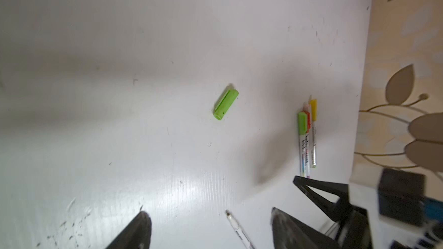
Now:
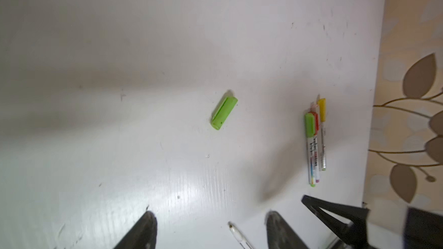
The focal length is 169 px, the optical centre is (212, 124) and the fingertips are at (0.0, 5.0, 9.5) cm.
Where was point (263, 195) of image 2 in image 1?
[257, 180]
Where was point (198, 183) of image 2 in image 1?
[200, 171]
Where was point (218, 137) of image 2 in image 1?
[220, 126]
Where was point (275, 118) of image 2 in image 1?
[271, 113]
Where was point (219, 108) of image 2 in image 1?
[222, 100]
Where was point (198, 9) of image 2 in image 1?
[205, 5]
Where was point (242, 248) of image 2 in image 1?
[238, 236]
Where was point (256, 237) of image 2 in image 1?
[250, 225]
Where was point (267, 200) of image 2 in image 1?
[261, 185]
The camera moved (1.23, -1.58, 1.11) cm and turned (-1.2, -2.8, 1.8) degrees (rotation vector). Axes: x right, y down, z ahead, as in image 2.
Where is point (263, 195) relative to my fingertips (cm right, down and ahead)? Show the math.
In image 1: (257, 180)
Lens distortion: small, but non-square pixels can throw off triangulation
Depth by eye: about 25.9 cm
Right of the camera: about 7.8 cm
Down from the camera: about 10.1 cm
From the fingertips = (right, down, depth) - fingertips = (7.8, 10.1, 25.9) - (0.0, 5.0, 9.5) = (7.8, 5.1, 16.4) cm
Between the fingers? no
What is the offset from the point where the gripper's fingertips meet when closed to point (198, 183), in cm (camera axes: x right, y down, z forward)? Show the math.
In image 1: (200, 171)
Lens distortion: small
Without the rotation = (200, 171) rotated by (1.2, 2.8, -1.8) degrees = (210, 167)
Shift in y = 167 - 183 = -16 px
Pixels from centre = 167 - 124 = 43 px
Depth = (focal length * move down - pixels from centre * move ahead) / shift = (169 * (-1.58) - 43 * 1.11) / (-16) = (-267.02 - 47.73) / (-16) = -314.75 / (-16) = 19.7 cm
Right of the camera: about -1.6 cm
Down from the camera: about 6.5 cm
From the fingertips = (right, down, depth) - fingertips = (-1.6, 6.5, 19.7) - (0.0, 5.0, 9.5) = (-1.6, 1.5, 10.2) cm
Between the fingers? no
